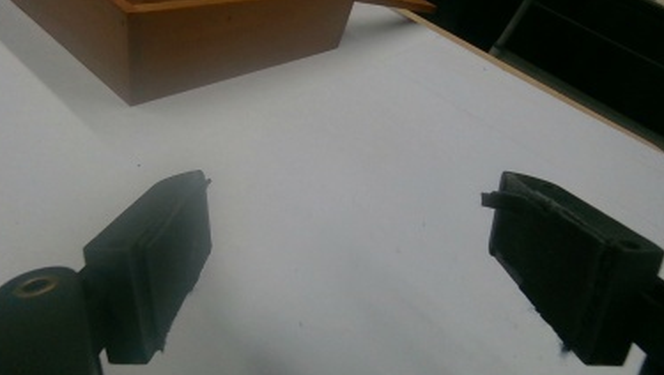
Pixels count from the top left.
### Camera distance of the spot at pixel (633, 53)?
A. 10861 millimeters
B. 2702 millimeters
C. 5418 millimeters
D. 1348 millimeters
D

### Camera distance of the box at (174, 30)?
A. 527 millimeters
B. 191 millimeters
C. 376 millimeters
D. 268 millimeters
B

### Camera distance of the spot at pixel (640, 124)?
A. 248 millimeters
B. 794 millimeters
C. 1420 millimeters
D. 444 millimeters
C

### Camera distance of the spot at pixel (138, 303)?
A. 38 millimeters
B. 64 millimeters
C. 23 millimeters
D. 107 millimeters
B

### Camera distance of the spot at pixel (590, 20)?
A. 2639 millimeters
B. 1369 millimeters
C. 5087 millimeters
B

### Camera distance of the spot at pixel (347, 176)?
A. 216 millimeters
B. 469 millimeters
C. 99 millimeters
A

